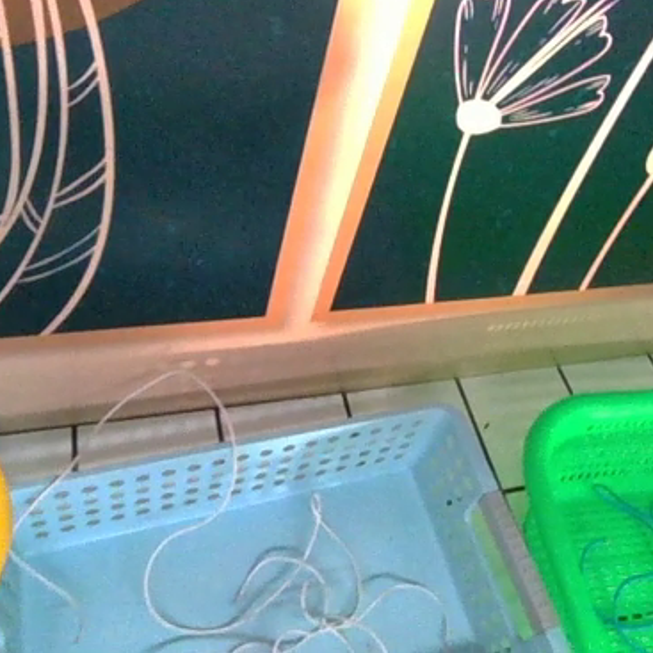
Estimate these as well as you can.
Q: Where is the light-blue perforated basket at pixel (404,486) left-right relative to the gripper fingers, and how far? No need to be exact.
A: 4 cm to the right
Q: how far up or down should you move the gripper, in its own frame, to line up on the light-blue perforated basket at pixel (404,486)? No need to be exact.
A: 32 cm down
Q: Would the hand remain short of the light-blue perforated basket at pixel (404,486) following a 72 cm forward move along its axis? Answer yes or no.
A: no
